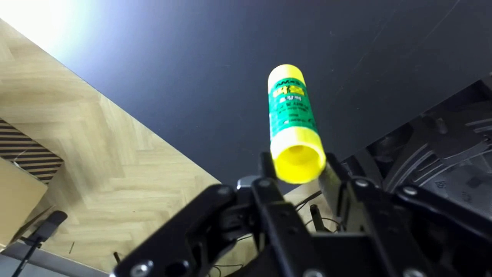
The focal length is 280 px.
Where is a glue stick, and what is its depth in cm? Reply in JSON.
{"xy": [292, 113], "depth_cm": 16.7}
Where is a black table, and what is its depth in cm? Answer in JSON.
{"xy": [184, 92], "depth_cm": 40.3}
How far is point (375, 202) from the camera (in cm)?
10.5
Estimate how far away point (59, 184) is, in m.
1.456
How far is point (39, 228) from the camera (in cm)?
153.4
